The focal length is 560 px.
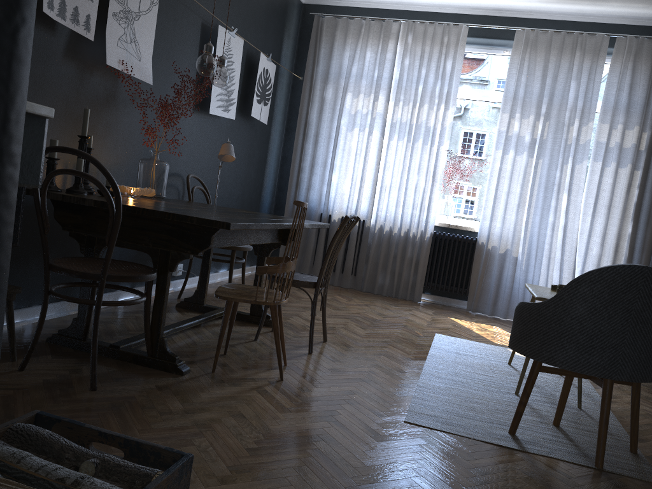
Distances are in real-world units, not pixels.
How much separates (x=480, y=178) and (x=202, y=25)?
3205 mm

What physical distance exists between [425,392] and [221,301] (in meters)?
1.99

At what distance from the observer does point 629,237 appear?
207 inches

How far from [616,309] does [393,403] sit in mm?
1030

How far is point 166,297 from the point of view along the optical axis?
256 centimetres

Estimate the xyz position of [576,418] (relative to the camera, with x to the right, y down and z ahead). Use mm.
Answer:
(1233, 809, 2778)

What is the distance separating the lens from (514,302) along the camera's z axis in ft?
18.1

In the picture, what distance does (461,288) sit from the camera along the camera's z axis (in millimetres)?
5725

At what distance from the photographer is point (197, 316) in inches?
135

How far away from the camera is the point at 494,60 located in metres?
5.84

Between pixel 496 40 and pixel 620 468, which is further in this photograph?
pixel 496 40

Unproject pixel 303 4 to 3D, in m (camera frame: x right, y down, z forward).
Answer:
(-0.24, -2.69, 6.11)

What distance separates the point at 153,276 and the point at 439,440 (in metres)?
1.36

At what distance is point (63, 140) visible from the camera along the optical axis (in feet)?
9.94

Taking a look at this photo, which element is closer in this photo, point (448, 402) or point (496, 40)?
point (448, 402)

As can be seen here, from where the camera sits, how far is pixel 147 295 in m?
2.52

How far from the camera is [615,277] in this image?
6.92ft

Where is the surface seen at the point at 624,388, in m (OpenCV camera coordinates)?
(1.86, 0.84, 3.52)

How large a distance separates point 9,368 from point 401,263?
4.08m

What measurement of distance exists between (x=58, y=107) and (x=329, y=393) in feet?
6.65

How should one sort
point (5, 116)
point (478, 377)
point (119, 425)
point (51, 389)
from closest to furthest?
point (5, 116) < point (119, 425) < point (51, 389) < point (478, 377)

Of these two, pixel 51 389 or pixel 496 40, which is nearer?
pixel 51 389

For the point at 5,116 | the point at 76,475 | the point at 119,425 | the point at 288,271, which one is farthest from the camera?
the point at 288,271
